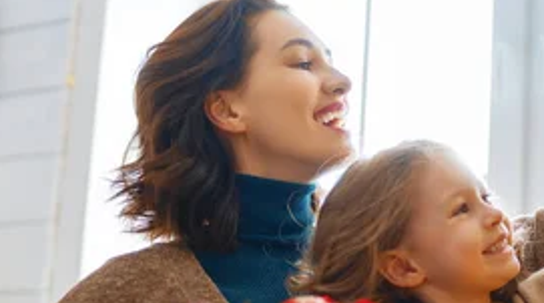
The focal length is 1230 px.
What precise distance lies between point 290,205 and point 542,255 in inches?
13.1

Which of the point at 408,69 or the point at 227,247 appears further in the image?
the point at 408,69

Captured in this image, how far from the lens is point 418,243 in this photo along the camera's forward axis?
134cm

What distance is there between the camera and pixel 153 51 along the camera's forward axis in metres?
1.69

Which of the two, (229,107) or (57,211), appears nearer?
(229,107)

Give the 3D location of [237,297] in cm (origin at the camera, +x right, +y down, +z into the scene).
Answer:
(-4, 18, 149)

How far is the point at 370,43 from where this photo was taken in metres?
2.60

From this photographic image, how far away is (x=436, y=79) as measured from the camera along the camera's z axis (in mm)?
2505

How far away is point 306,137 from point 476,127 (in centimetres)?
97

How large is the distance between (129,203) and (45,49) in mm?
1150

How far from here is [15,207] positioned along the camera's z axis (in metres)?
2.65

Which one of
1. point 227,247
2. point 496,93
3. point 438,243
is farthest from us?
point 496,93

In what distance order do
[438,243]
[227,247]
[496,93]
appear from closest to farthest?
[438,243] → [227,247] → [496,93]

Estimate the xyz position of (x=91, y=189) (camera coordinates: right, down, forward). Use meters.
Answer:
(-0.37, 0.08, 2.55)

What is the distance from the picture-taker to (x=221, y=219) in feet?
5.08

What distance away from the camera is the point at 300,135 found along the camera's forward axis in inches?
59.8

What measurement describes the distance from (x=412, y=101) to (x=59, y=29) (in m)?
0.77

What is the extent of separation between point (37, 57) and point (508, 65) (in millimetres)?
1023

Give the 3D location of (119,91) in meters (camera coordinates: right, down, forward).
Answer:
(-0.32, -0.13, 2.66)

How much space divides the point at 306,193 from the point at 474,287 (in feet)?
1.21

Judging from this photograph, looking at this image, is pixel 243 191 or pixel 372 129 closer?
pixel 243 191

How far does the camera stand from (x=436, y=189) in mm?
1344

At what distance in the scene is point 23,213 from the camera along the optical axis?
2.63 meters
